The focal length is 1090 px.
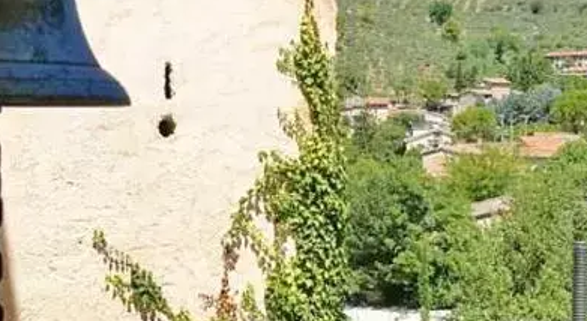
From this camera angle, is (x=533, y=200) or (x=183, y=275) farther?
(x=533, y=200)

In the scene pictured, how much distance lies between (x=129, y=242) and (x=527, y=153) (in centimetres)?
2588

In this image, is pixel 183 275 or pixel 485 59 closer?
pixel 183 275

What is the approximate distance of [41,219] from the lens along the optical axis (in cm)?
340

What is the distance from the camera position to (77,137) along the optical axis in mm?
3429

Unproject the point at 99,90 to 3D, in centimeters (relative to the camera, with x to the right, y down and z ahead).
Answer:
(-25, -9, 137)

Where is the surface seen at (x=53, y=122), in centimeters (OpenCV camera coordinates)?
(-76, -12, 339)

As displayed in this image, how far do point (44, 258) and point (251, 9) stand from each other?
1.06m

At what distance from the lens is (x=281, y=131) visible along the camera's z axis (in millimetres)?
3660

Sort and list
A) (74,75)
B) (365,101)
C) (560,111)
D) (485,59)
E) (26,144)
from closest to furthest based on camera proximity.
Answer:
(74,75), (26,144), (365,101), (560,111), (485,59)

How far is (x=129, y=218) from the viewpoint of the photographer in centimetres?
351

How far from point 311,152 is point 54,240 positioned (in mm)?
893

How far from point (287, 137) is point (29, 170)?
865 mm

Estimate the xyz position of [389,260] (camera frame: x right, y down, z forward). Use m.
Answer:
(2.12, 2.20, 24.51)

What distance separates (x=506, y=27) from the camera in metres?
49.7

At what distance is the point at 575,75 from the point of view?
38054 mm

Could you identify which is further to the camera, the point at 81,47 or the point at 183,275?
the point at 183,275

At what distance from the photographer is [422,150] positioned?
31.9 m

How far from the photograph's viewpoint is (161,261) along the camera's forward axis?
11.6ft

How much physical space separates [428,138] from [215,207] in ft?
104

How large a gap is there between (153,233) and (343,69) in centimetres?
130

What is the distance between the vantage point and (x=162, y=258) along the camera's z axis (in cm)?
354

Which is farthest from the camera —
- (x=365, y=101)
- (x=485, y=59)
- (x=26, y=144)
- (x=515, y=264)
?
(x=485, y=59)
